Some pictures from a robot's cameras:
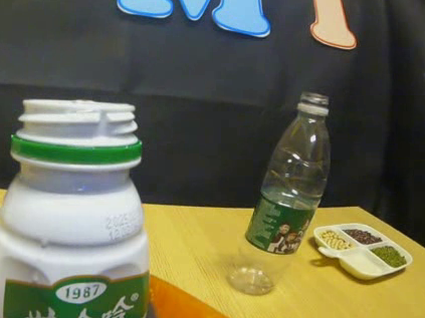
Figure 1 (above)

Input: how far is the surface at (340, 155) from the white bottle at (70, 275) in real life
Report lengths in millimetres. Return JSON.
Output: {"estimate_mm": 854}
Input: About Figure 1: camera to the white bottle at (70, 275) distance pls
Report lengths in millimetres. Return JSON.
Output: {"estimate_mm": 78}
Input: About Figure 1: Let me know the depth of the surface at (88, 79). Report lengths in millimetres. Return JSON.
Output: {"estimate_mm": 513}
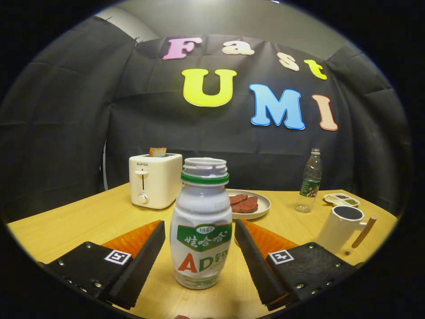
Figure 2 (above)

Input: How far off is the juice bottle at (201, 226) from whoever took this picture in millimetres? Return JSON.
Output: {"estimate_mm": 99}
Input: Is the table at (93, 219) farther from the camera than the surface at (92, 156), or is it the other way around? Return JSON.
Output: {"estimate": "surface at (92, 156)"}
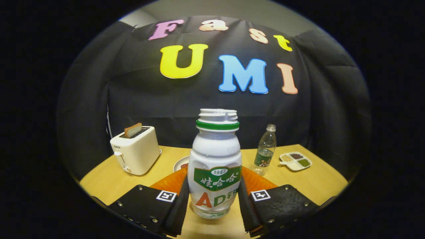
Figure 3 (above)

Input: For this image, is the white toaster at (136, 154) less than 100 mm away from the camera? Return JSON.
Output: {"estimate": false}
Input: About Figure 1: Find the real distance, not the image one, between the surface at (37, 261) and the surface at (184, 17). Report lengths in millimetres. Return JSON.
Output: {"estimate_mm": 602}
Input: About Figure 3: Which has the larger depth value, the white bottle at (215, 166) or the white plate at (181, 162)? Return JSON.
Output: {"estimate": "white plate"}
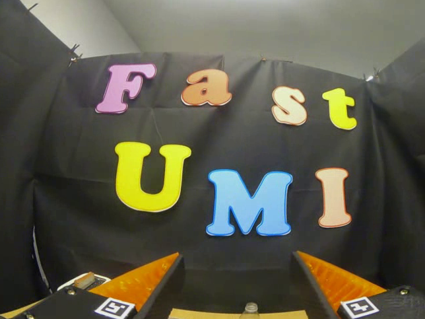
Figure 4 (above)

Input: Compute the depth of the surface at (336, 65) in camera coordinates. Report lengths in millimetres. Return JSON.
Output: {"estimate_mm": 1917}
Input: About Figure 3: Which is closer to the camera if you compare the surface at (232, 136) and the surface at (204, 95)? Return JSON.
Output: {"estimate": "surface at (232, 136)"}
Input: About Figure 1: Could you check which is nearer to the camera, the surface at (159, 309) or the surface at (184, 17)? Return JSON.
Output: {"estimate": "surface at (159, 309)"}
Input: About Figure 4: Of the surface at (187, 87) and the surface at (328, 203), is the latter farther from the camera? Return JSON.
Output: {"estimate": false}
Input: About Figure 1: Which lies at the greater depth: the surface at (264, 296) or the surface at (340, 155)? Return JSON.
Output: {"estimate": "surface at (340, 155)"}
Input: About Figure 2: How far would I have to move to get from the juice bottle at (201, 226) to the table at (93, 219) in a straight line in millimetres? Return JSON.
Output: {"estimate_mm": 333}
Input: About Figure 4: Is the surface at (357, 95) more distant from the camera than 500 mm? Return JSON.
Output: {"estimate": true}
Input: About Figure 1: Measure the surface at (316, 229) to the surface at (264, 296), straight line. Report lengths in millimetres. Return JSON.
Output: {"estimate_mm": 200}
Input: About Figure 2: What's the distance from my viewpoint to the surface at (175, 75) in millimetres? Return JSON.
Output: {"estimate_mm": 719}
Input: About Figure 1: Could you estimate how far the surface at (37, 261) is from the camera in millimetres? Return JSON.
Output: {"estimate_mm": 76}
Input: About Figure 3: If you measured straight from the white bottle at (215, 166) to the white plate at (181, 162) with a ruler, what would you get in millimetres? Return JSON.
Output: {"estimate_mm": 402}
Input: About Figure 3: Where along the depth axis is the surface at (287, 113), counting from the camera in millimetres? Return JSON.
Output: {"estimate_mm": 681}
